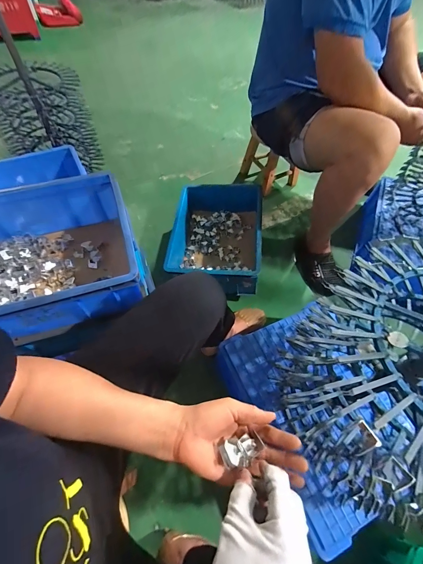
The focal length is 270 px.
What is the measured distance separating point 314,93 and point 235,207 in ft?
1.426

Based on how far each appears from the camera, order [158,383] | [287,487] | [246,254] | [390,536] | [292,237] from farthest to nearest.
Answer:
1. [292,237]
2. [246,254]
3. [390,536]
4. [158,383]
5. [287,487]

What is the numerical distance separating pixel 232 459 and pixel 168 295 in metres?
0.247

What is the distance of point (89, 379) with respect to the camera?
0.357 metres

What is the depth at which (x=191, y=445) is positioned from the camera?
1.024 feet

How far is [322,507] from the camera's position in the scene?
539 mm

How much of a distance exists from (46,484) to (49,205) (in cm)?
60.0

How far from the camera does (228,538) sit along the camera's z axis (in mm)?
254

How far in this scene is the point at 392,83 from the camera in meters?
0.786

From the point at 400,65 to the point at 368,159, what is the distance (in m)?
0.363

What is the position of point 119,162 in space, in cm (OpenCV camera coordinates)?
(-45.3, -58.8, 134.7)

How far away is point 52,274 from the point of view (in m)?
0.656

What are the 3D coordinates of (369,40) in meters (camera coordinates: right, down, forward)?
(0.390, -0.595, 0.674)

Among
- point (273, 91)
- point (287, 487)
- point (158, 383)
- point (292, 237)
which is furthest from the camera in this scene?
point (292, 237)

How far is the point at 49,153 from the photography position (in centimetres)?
88.4

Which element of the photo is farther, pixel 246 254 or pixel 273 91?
pixel 246 254

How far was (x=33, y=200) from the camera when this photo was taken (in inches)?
24.48

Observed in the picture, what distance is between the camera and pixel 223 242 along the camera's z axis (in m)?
1.055

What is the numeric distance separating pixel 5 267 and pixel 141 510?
655 millimetres

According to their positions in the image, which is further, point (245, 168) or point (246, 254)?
point (245, 168)

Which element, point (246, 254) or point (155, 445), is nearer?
point (155, 445)

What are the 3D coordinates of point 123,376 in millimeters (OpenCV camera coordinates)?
(-127, 138, 396)

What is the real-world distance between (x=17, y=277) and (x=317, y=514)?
0.806 m
